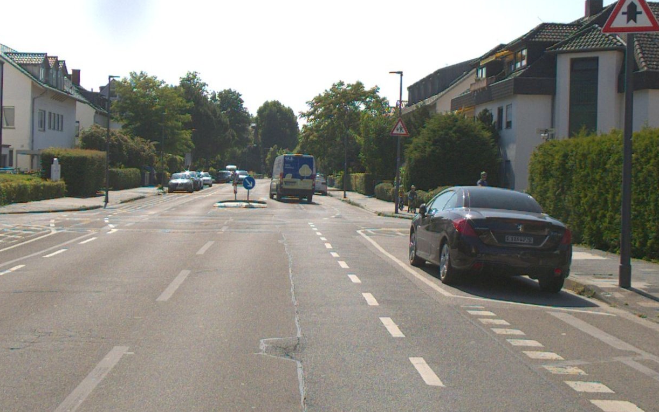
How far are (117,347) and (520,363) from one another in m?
3.36

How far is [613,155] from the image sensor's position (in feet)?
61.8

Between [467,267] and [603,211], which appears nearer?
[467,267]

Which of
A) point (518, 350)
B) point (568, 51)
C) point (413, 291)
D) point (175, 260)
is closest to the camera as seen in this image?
point (518, 350)

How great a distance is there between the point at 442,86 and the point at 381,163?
8.33 meters

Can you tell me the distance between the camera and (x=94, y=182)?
162ft

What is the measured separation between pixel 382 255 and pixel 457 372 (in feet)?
32.6

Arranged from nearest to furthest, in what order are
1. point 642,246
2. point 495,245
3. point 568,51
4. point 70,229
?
point 495,245
point 642,246
point 70,229
point 568,51

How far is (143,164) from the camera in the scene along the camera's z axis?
3018 inches

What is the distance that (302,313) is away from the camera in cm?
952

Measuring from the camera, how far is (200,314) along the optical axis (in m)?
9.33

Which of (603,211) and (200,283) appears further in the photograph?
(603,211)

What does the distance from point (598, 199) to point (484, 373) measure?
1393cm

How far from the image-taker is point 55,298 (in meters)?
10.2

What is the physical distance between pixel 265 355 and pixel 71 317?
2.60m

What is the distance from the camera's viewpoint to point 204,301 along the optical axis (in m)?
10.2

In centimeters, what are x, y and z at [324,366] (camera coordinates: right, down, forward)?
(-4, 122, 698)

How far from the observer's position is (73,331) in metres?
8.14

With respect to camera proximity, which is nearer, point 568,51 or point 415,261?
point 415,261

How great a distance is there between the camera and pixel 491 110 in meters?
50.0

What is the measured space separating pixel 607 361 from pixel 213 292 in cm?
505

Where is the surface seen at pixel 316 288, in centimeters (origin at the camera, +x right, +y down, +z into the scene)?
(-18, 103, 1140)

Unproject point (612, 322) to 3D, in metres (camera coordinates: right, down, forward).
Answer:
(3.20, 1.26, 10.10)
